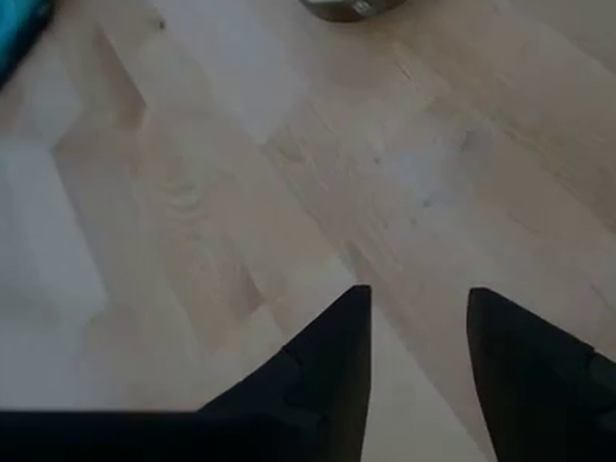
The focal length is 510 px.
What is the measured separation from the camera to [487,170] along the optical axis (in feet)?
0.645

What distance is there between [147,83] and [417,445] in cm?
26.8

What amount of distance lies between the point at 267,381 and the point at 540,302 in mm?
142

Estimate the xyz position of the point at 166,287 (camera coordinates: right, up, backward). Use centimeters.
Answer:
(-7.6, -3.1, -28.6)

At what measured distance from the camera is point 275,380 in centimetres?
6.6

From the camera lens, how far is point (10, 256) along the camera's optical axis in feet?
1.250

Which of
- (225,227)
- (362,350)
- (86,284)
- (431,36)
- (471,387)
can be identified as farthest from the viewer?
(86,284)

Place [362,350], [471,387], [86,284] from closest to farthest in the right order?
[362,350]
[471,387]
[86,284]

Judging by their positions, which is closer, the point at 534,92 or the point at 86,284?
the point at 534,92

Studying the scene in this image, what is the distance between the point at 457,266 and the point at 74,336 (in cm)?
24.0

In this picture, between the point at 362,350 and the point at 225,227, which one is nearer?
the point at 362,350

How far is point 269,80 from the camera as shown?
10.82 inches

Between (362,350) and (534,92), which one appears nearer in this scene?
(362,350)

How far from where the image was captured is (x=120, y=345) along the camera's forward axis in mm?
297

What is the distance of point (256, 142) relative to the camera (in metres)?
0.271

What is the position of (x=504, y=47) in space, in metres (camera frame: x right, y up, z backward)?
(0.082, 0.077, -0.202)

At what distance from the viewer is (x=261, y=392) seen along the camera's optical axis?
6.3 cm

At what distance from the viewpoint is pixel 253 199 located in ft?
0.865

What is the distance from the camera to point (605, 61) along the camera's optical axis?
0.178 metres

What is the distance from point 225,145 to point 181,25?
101 millimetres

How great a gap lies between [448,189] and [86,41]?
0.309 metres

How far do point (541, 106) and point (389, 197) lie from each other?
7.3 cm

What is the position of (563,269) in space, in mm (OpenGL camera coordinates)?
(92, -14, -174)
